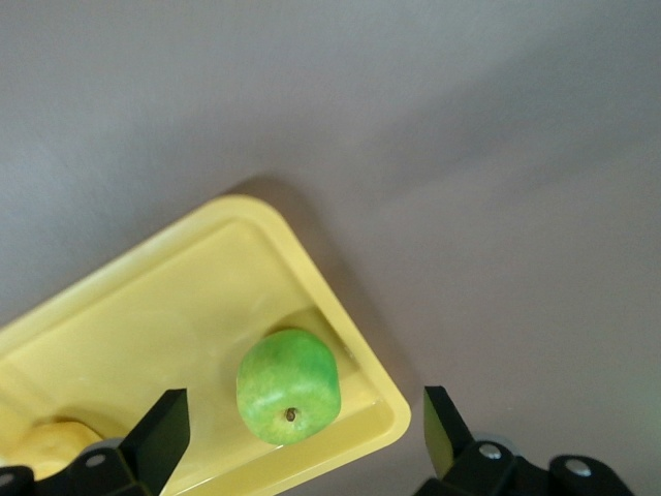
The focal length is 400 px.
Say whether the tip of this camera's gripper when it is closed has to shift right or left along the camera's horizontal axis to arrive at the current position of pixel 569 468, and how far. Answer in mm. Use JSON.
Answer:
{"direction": "right", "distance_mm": 67}

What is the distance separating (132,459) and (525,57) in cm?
29.6

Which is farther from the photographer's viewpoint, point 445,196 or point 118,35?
point 445,196

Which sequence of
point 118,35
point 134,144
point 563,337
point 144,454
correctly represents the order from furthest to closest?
point 563,337
point 134,144
point 118,35
point 144,454

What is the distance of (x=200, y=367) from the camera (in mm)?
345

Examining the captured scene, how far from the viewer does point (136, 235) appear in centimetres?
29.4

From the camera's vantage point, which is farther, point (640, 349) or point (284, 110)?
point (640, 349)

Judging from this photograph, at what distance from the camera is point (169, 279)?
0.307 meters

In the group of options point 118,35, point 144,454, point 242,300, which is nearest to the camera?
point 144,454

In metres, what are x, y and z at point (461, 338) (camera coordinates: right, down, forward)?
(0.113, 0.078, 0.350)

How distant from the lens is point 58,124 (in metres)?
0.259

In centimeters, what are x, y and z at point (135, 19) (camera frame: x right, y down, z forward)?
(-11.8, -13.8, 23.7)

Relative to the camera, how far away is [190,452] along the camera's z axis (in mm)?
388

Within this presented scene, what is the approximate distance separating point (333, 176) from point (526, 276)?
0.180m

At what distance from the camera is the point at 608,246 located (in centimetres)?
31.9

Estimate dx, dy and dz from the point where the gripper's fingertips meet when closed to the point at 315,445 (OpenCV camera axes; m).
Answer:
(-0.006, 0.127, 0.215)

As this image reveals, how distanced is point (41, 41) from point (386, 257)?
0.869 feet

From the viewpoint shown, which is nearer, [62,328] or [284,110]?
[284,110]

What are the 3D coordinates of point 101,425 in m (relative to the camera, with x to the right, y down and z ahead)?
(-0.213, 0.162, 0.365)

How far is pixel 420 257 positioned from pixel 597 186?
0.141 meters

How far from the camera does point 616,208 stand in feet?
1.001

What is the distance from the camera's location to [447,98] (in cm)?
26.5

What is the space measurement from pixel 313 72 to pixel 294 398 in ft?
0.720

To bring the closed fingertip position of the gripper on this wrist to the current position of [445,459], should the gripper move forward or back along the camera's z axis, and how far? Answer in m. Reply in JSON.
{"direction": "back", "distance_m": 0.044}

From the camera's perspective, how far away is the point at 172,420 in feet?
0.440

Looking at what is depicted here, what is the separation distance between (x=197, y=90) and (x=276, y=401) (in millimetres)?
216

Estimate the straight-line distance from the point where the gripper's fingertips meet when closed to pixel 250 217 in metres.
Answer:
0.133
